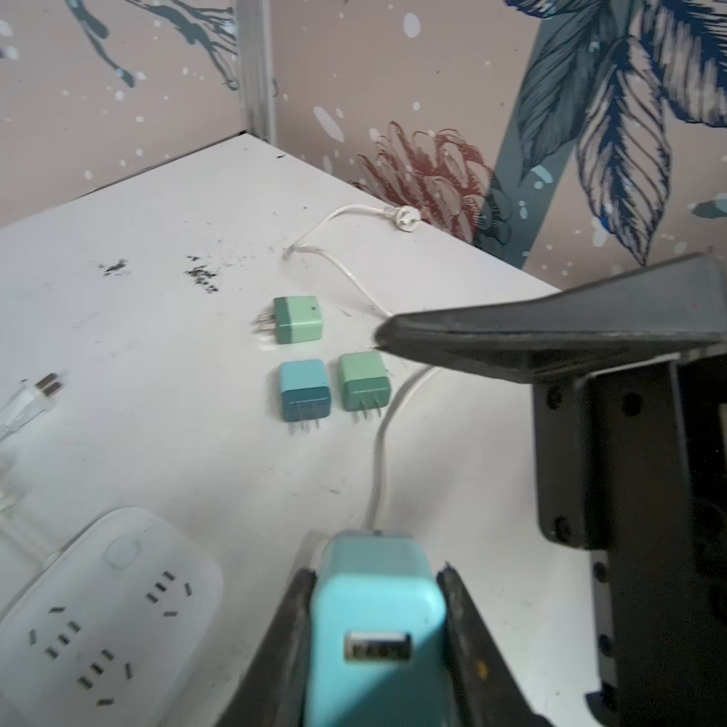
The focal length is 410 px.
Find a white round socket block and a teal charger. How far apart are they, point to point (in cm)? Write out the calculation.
White round socket block: at (95, 644), depth ≈ 21.8 cm
Teal charger: at (378, 680), depth ≈ 7.4 cm
Gap across the image ≈ 17.5 cm
Depth gap = 21.8 − 7.4 = 14.4 cm
Straight-line distance = √(gap across the image² + depth gap²) = √(17.5² + 14.4²) = 22.7 cm
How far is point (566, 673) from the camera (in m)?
0.266
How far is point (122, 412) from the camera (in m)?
0.339
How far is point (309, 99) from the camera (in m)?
0.653
